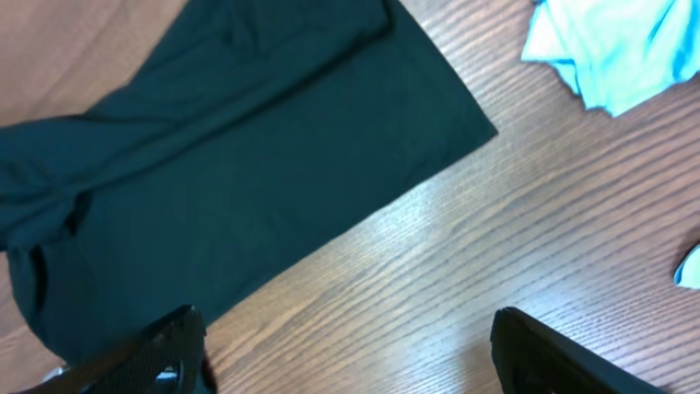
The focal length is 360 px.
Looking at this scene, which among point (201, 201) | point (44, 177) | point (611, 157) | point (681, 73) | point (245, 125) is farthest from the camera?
point (44, 177)

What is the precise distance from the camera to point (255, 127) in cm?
35.6

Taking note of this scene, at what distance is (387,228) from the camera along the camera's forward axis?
1.087ft

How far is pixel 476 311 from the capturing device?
31.8 cm

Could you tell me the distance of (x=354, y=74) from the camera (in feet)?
1.051

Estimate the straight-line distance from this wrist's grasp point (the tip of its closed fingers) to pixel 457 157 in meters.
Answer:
0.240

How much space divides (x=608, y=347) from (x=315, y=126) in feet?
1.035

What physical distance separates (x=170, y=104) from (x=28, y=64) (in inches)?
8.75

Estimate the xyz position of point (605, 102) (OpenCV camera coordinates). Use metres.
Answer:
(0.189, -0.068, 0.257)

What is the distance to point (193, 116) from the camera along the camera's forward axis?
37.4 centimetres

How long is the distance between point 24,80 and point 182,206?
0.907 feet

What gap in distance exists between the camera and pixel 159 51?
374 millimetres

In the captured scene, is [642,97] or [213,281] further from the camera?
[213,281]

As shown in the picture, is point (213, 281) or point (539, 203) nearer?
point (539, 203)

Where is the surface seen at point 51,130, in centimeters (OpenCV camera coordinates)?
(-33.5, -7.4, 39.9)

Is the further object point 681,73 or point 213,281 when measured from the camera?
point 213,281

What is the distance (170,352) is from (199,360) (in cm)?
1.8

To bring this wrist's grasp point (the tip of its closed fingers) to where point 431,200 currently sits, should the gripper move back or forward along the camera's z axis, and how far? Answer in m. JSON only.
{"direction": "forward", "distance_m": 0.222}

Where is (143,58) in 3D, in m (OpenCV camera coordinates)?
(-0.224, -0.151, 0.387)

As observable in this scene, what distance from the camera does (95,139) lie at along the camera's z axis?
396 millimetres

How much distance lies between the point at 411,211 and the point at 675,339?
22.7cm

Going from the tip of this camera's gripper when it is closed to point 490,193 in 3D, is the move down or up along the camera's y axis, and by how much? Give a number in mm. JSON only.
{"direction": "up", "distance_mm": 37}

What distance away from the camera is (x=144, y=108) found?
1.275ft

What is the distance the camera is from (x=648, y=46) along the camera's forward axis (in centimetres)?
23.8

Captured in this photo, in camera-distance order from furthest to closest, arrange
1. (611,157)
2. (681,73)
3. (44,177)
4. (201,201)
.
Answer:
(44,177), (201,201), (611,157), (681,73)

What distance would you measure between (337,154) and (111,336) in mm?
385

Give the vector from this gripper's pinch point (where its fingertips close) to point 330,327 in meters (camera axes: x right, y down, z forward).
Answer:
(-0.016, 0.101, 0.268)
